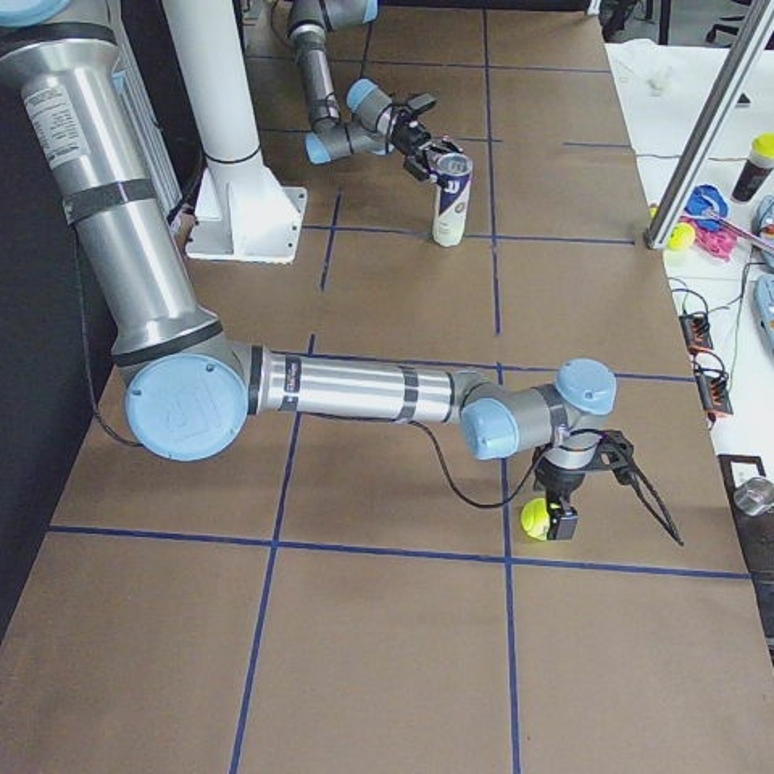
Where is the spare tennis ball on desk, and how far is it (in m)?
(681, 236), 1.545 m
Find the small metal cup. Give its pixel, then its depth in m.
(757, 495), 1.083 m
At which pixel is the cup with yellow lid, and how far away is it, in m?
(766, 149), 1.562 m
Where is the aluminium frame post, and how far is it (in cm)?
(755, 26), 102.3 cm
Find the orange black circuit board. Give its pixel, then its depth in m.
(695, 326), 1.381 m
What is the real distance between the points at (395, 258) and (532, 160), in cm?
53.9
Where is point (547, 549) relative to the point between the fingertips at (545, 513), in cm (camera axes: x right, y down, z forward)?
1.2, 6.8, 3.5
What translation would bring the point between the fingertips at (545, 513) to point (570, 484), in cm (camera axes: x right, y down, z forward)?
0.3, -7.0, -12.1
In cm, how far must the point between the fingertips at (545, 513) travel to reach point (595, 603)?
16.2
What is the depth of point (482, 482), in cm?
108.7
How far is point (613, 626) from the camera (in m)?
0.945
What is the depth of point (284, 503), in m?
1.062
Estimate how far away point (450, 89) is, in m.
1.849
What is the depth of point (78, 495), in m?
1.069
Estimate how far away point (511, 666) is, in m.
0.913
